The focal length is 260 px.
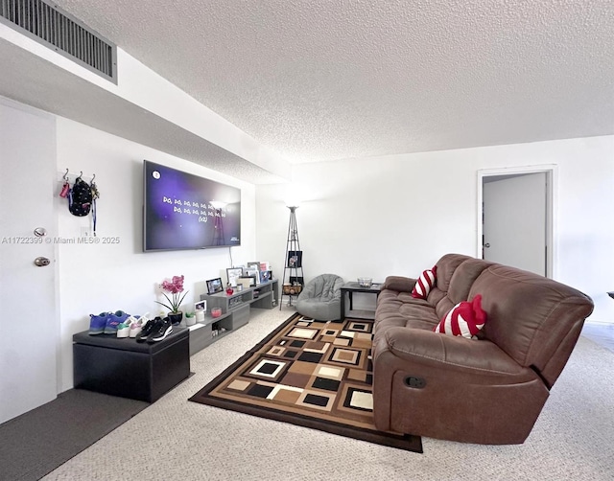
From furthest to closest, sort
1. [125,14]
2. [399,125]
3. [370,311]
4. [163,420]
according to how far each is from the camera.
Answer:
1. [370,311]
2. [399,125]
3. [163,420]
4. [125,14]

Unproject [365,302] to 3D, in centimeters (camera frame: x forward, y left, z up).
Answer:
(401, -89, -95)

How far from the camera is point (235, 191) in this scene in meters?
3.77

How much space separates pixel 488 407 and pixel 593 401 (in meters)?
1.13

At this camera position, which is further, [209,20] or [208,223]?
[208,223]

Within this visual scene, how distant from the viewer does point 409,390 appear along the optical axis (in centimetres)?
144

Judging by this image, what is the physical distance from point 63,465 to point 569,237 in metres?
5.14

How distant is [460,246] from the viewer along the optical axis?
365cm

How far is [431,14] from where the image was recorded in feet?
4.51

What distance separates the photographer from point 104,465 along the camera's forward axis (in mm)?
1319

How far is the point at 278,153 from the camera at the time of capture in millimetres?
3818

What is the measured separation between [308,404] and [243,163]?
8.54ft

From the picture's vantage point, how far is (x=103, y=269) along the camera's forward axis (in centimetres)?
218

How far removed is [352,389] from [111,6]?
108 inches

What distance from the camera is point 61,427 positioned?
1.58m

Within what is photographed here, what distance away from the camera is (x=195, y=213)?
300cm

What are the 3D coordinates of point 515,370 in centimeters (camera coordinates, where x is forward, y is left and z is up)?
(134, -107, -67)

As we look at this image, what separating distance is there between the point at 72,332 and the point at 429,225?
4069 millimetres

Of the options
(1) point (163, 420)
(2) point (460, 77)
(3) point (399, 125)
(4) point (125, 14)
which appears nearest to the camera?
(4) point (125, 14)

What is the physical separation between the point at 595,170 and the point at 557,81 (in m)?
2.06

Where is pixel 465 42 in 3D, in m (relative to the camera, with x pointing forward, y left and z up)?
(1.58, -0.96, 1.20)

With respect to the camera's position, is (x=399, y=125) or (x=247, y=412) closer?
(x=247, y=412)
